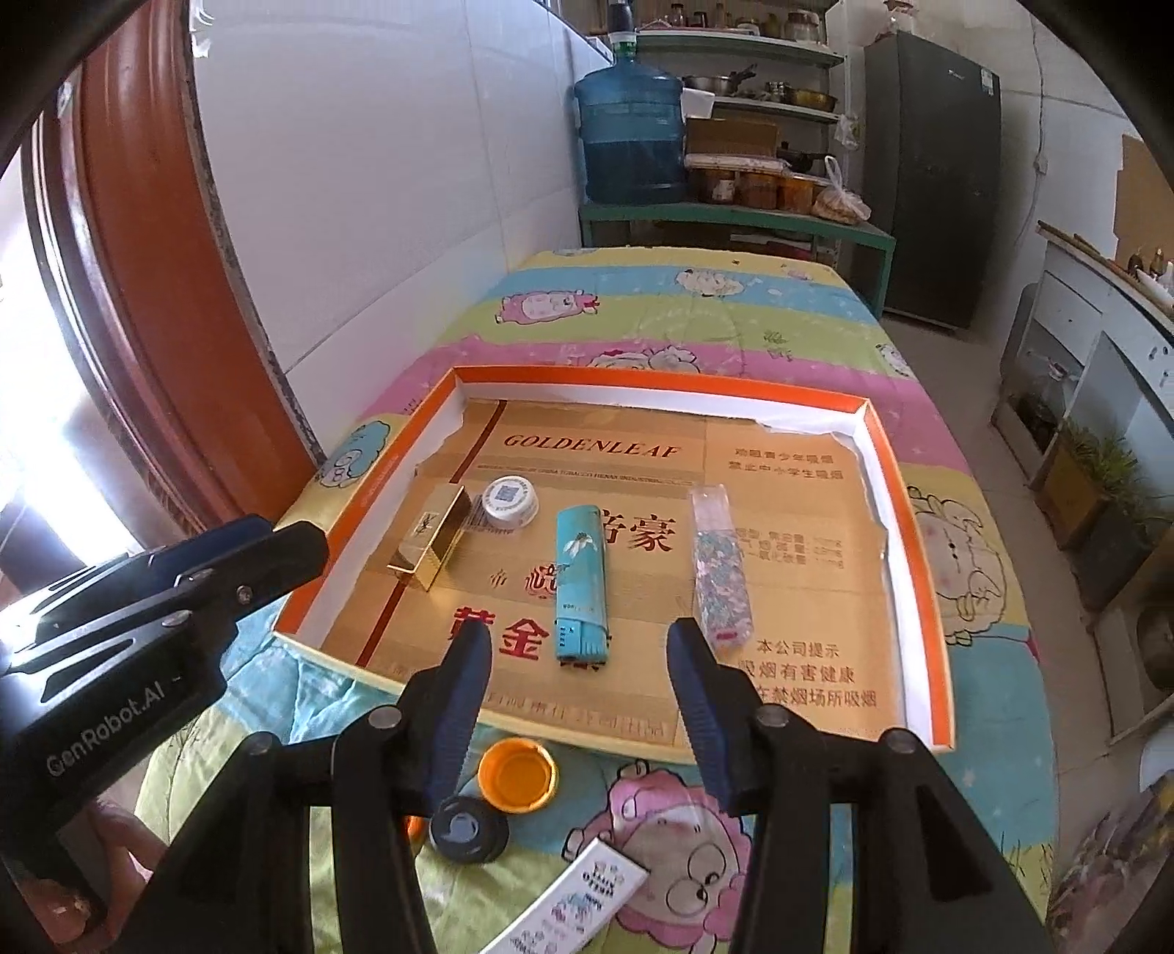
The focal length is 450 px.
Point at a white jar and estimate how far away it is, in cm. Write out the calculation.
Location: (507, 501)
Endpoints: (482, 506), (537, 499)
Size in the image = √((537 - 482)² + (506 - 499)²) = 55 px
Real size ≈ 3.0 cm
Distance from the camera = focal length · real size / size in the image = 450 · 3.0 / 55 = 24.5 cm
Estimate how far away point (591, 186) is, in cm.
93.4
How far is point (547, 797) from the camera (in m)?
0.142
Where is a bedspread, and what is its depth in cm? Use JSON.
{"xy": [661, 309], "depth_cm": 43.5}
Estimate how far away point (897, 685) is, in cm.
15.8
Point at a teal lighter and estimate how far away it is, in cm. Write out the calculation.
Location: (582, 580)
Endpoints: (555, 586), (606, 586)
Size in the image = 606 - 555 = 51 px
Real size ≈ 2.3 cm
Distance from the camera = focal length · real size / size in the image = 450 · 2.3 / 51 = 20.3 cm
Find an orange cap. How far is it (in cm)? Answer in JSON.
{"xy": [516, 775], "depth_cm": 15.4}
